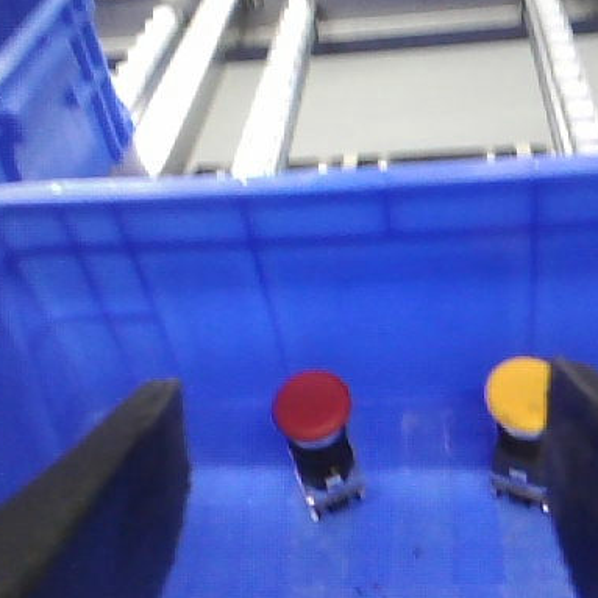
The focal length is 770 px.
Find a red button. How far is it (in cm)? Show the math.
Pixel: (313, 406)
Edge pixels: (274, 405), (350, 405)
Size in pixels = 350 - 274 = 76 px
True size ~ 3.7 cm
Depth = focal length * true size / size in pixels = 770 * 3.7 / 76 = 37.5 cm
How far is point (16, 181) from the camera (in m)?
0.526
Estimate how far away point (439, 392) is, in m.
0.448
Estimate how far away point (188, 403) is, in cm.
47.0
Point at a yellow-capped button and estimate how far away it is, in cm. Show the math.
Pixel: (517, 383)
Edge pixels: (514, 435), (519, 357)
Size in pixels = sqrt((519 - 514)**2 + (435 - 357)**2) = 78 px
True size ~ 3.7 cm
Depth = focal length * true size / size in pixels = 770 * 3.7 / 78 = 36.5 cm
